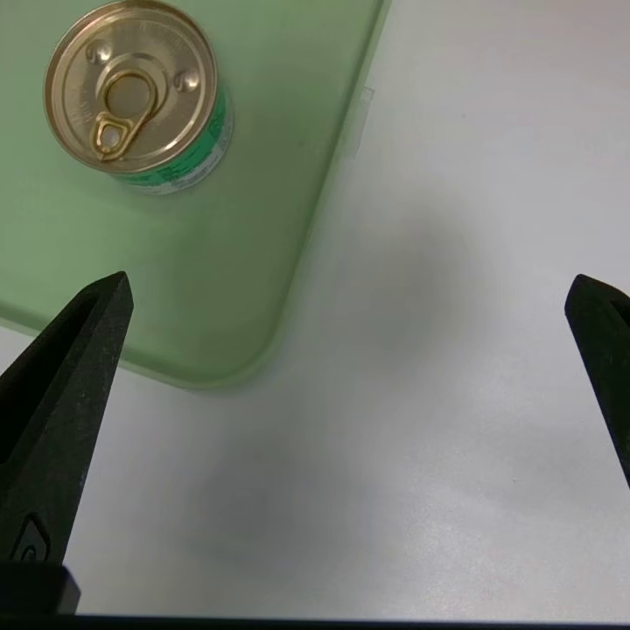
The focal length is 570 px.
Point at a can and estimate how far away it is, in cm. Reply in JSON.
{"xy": [136, 97], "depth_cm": 20.6}
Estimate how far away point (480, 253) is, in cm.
22.5
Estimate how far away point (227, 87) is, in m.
0.239
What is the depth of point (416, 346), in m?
0.225
